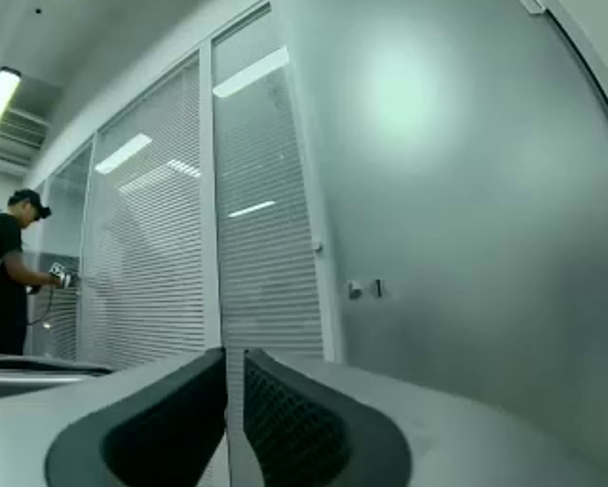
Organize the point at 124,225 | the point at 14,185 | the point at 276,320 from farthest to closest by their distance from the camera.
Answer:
the point at 14,185 > the point at 124,225 > the point at 276,320

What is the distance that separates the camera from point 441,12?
735mm

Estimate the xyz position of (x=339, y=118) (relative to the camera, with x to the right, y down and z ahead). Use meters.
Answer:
(0.120, -0.380, 0.854)

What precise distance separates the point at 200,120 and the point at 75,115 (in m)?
2.063

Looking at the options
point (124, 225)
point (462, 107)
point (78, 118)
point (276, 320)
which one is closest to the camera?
point (462, 107)

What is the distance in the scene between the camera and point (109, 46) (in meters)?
1.893

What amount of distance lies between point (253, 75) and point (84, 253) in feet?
5.263

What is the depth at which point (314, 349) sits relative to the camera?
0.810 m

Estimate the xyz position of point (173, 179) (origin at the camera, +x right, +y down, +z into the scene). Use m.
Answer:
(-0.599, -0.293, 1.215)

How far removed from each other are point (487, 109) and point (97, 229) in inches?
79.22

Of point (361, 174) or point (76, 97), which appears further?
point (76, 97)

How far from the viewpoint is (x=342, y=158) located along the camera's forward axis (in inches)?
33.03

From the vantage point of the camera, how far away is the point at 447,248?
70.6cm

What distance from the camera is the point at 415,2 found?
769 millimetres

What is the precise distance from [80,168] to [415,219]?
2.473 metres

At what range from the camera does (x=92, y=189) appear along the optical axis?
1634mm

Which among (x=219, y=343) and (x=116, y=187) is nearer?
(x=219, y=343)

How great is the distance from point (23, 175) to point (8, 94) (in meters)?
2.180

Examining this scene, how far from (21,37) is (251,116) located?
309.0 centimetres

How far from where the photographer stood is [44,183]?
225.0 centimetres

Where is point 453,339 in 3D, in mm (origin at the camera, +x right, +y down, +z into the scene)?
(362, 231, 682)

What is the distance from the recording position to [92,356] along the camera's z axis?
1.432 metres

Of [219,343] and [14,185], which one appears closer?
[219,343]
